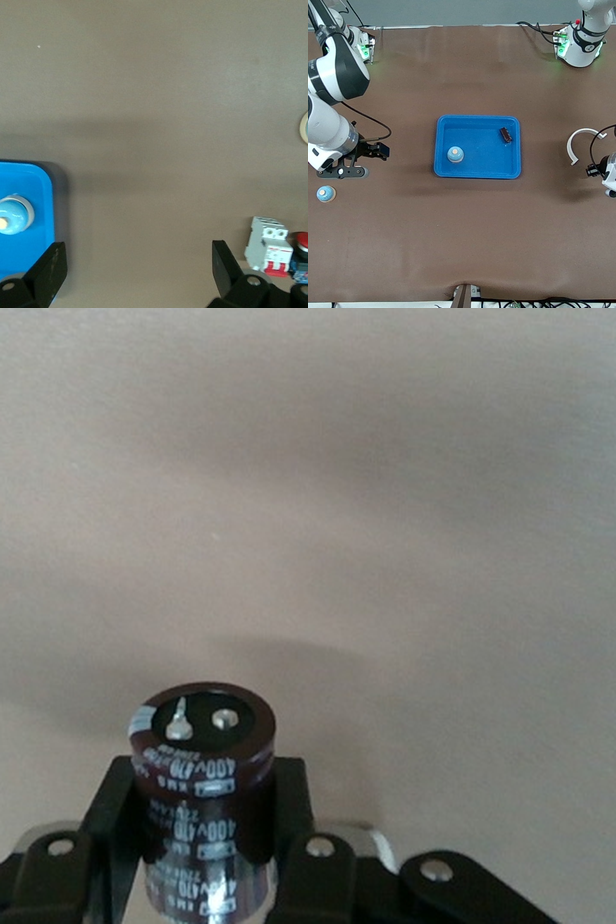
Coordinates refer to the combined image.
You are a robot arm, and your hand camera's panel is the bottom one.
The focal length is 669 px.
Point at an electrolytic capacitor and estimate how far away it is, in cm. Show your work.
Location: (203, 755)
Edge pixels: (143, 806), (272, 806)
Apparent span = 272 - 143 = 129 px
Real span ~ 2.7 cm
Distance from the camera = focal length * real span / apparent span = 669 * 2.7 / 129 = 14.0 cm
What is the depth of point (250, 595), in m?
0.187
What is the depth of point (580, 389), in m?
0.163
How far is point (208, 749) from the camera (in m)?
0.136
